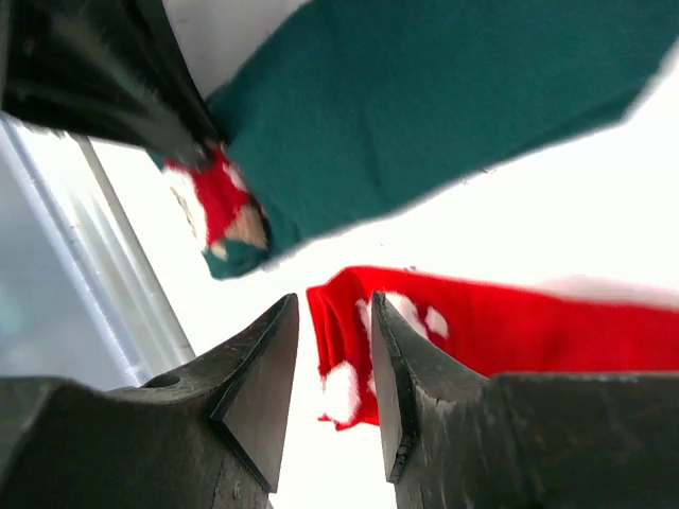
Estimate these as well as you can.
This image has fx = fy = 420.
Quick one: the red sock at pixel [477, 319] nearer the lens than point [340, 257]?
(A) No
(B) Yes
B
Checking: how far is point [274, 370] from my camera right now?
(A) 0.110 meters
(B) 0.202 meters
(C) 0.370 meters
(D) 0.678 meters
A
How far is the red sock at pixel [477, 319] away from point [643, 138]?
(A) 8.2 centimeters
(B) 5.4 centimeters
A
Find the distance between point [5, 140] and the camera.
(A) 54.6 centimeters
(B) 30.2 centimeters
B
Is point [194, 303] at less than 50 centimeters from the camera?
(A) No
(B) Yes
B
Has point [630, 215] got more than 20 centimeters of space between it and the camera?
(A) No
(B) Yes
A
